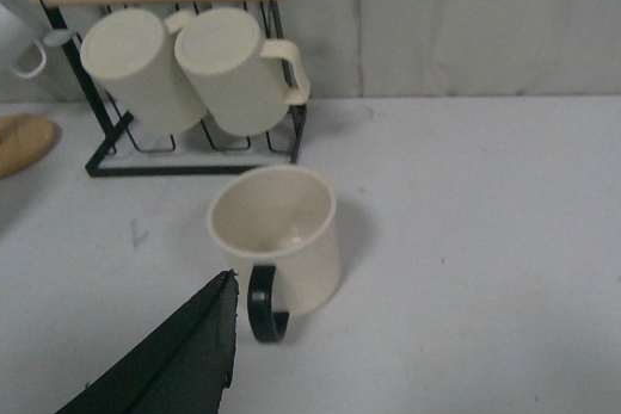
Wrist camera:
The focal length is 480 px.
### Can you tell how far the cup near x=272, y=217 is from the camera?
roughly 41.7 cm

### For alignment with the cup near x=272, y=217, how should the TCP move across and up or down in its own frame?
left by 9.7 cm; down by 17.8 cm

